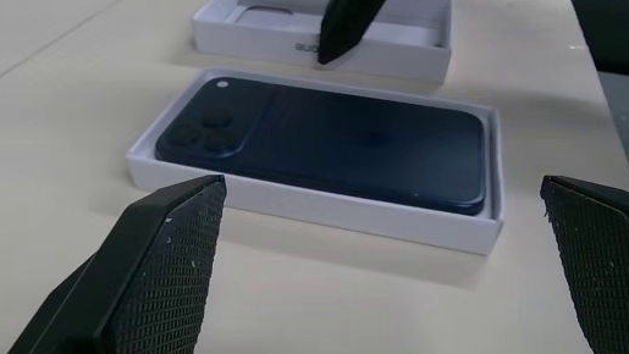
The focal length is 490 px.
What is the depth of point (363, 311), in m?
0.184
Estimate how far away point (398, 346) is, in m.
0.172
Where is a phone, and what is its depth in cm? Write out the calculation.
Location: (420, 162)
Opposite edges: (176, 118), (487, 166)
Size in pixels = √((487 − 176)² + (166 − 118)²) = 315 px
True size ≈ 15.2 cm
Distance from the camera = focal length × true size / size in pixels = 490 × 15.2 / 315 = 23.6 cm
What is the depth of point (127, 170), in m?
0.237
